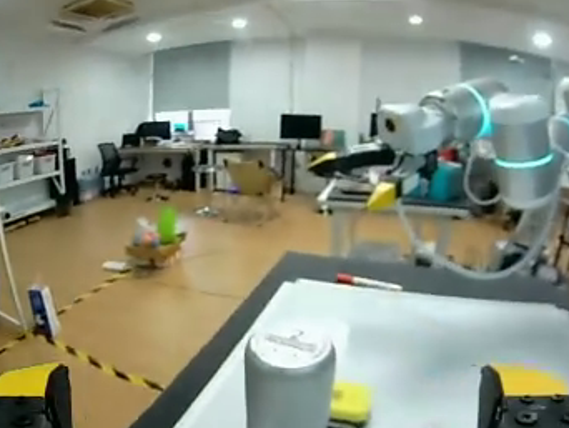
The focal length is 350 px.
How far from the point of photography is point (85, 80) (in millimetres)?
4440

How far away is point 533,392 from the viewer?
0.221ft

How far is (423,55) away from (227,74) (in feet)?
9.927

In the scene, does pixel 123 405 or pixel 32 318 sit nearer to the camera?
pixel 123 405

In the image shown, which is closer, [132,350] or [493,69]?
[132,350]

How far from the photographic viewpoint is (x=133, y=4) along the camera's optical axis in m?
3.357

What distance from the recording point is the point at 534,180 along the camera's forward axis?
1.452ft

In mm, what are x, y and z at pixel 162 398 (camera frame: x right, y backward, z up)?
(-149, -371, -226)

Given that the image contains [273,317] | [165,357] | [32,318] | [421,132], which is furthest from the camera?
[32,318]

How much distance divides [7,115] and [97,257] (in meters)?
2.619

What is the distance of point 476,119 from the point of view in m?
0.496

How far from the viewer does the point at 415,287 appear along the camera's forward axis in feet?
2.189

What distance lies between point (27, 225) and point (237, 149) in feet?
10.272

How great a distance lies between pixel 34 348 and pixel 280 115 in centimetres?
454.4

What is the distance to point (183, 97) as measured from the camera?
18.118 ft

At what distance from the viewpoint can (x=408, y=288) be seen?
66.1 cm

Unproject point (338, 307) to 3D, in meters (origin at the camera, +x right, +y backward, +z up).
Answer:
(0.095, -0.598, -0.163)

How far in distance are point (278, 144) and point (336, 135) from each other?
0.847 m

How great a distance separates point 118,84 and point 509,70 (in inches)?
238.97

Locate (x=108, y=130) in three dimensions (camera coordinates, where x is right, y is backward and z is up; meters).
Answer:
(-2.797, -5.031, 1.340)

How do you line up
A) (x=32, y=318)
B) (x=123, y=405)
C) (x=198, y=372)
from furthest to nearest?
(x=32, y=318) → (x=123, y=405) → (x=198, y=372)

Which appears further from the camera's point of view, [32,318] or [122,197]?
[122,197]

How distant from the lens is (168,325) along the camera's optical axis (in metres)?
1.865
